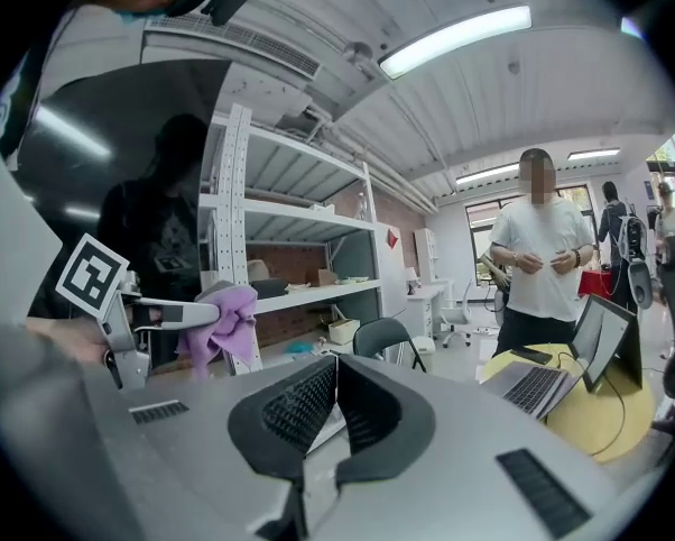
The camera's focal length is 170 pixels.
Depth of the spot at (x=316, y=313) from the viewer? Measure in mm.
approximately 1632 mm
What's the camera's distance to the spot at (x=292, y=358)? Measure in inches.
approximately 38.4 in
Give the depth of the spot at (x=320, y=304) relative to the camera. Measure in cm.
approximately 167.6 cm
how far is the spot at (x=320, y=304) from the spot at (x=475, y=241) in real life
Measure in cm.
approximately 477.6 cm
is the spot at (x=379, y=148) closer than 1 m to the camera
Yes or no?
no
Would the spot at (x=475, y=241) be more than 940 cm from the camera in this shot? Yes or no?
no
